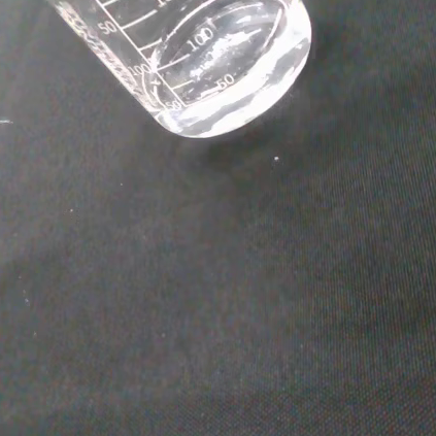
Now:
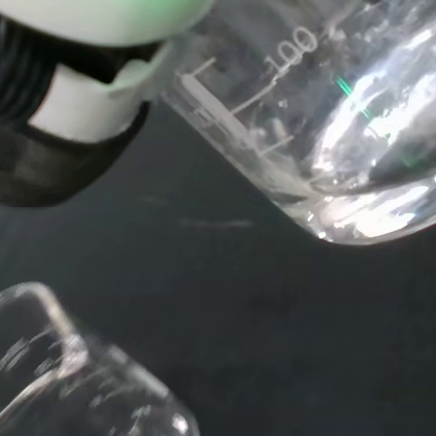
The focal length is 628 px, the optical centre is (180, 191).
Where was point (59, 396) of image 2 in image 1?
out of view
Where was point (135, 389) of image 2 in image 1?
out of view
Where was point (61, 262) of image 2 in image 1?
out of view
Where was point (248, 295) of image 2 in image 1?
out of view
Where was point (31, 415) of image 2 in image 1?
out of view
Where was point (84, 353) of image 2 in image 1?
out of view
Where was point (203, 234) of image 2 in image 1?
out of view
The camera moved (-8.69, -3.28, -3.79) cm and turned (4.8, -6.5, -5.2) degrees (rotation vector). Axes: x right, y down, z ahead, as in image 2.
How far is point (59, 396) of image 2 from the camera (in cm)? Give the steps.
Same point in image 1: out of view, so can't triangulate
Estimated depth ~ 22.1 cm
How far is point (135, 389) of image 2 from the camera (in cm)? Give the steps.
Same point in image 1: out of view, so can't triangulate
Estimated depth ~ 26.5 cm
